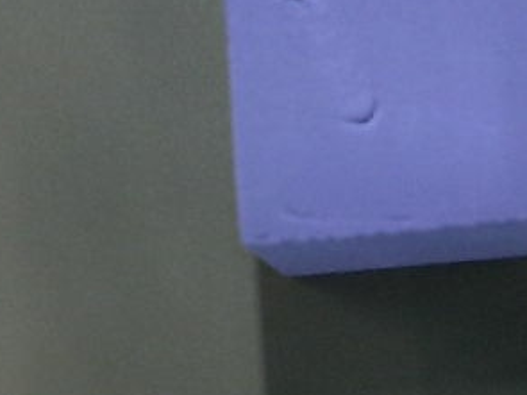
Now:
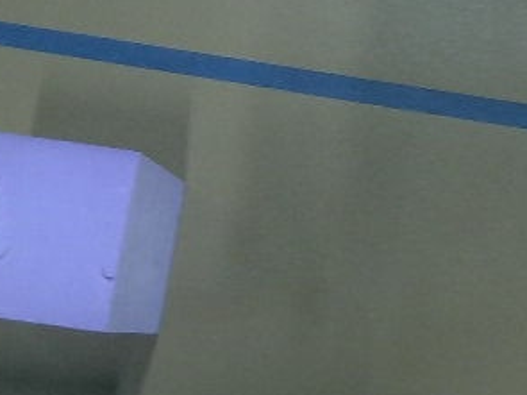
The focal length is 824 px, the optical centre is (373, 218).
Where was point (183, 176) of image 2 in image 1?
out of view
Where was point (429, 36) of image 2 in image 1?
out of view
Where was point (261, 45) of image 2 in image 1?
out of view
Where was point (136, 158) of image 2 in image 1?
out of view
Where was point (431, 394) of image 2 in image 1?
out of view
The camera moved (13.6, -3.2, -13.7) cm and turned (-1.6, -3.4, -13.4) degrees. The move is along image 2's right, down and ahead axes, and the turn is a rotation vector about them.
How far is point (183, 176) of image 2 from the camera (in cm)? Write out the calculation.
Same point in image 1: out of view, so can't triangulate
Depth by eye ≈ 33.9 cm
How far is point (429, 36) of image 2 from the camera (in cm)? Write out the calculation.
Same point in image 1: out of view, so can't triangulate
Depth by eye ≈ 34.4 cm
